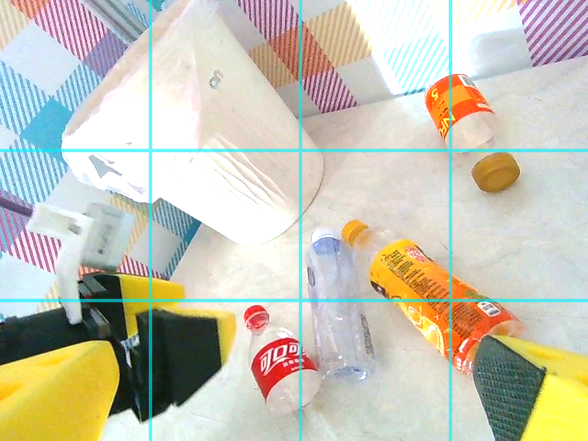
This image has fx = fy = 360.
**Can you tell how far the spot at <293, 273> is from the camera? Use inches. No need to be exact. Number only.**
20

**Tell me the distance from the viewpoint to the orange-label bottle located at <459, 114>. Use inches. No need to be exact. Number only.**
15

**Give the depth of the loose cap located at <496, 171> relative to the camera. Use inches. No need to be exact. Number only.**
14

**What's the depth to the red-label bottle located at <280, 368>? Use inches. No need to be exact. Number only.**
14

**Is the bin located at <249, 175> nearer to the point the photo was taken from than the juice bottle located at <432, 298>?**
no

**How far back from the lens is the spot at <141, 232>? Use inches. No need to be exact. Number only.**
29

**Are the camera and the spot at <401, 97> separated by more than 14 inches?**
yes

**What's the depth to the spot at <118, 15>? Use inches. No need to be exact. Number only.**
26

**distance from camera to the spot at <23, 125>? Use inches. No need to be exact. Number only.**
23

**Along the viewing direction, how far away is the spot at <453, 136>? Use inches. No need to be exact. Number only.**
16

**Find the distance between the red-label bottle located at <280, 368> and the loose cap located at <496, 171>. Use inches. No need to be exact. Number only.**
11

